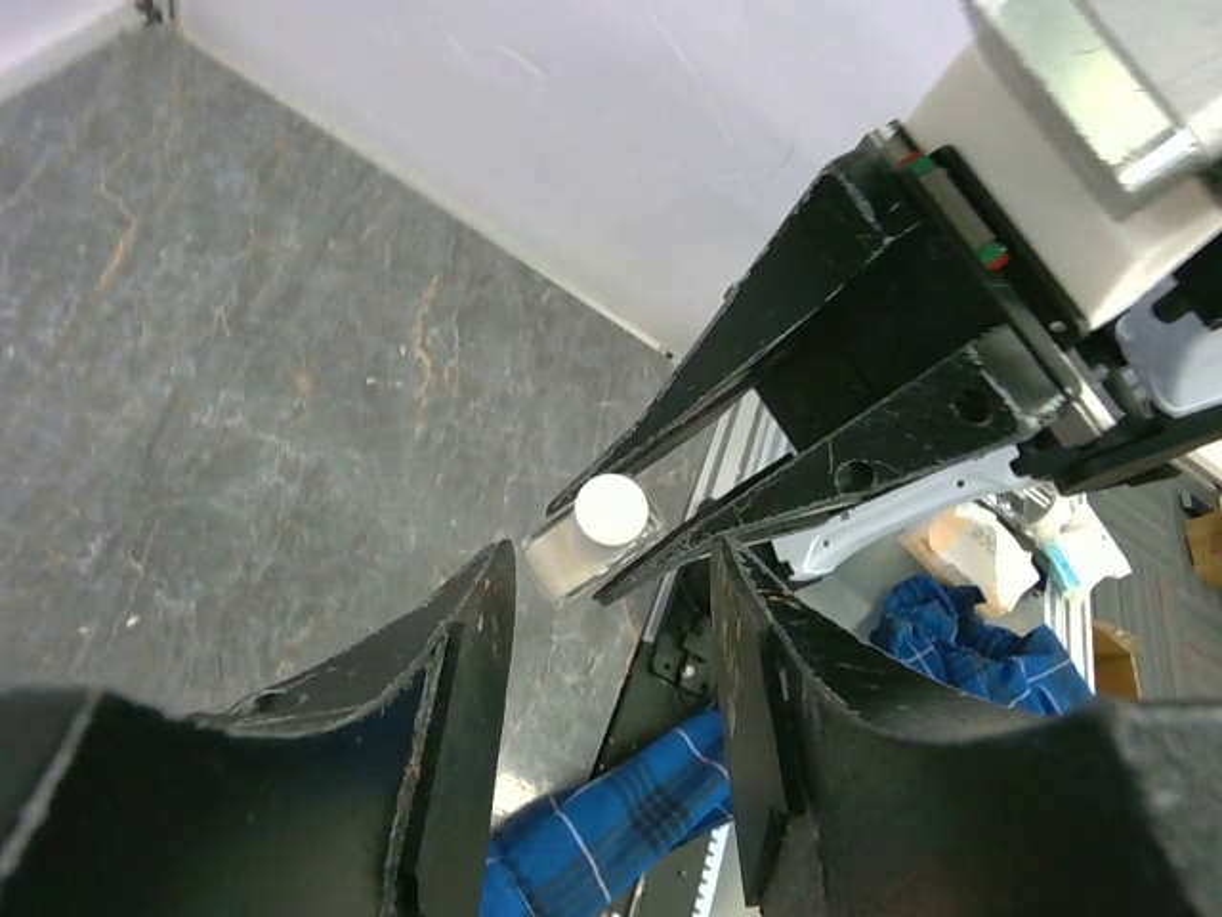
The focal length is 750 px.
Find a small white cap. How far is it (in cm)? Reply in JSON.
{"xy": [613, 505], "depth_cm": 15.8}
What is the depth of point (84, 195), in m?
0.625
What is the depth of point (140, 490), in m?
0.547
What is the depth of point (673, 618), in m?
0.698
